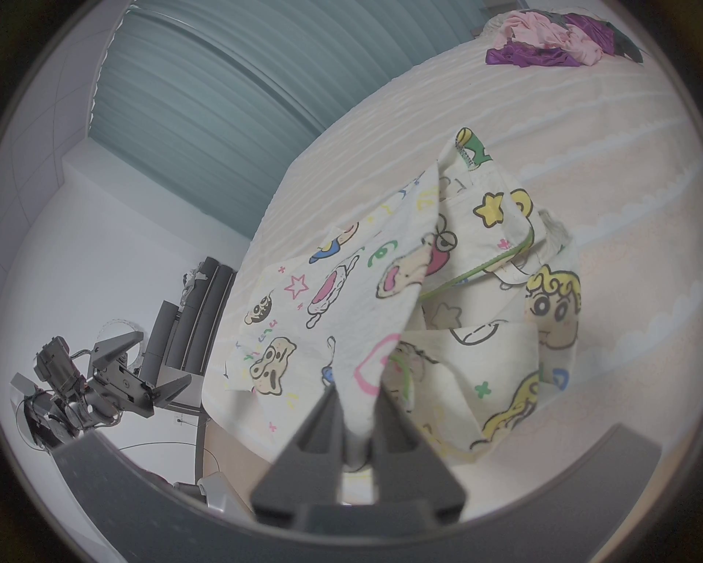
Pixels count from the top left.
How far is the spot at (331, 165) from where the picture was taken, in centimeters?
47.7 cm

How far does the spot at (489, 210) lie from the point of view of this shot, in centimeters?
9.7 cm

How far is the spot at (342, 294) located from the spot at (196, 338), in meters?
2.025 m

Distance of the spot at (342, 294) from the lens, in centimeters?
12.5 cm

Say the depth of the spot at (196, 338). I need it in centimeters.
143.5 cm

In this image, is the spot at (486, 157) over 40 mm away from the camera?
Yep

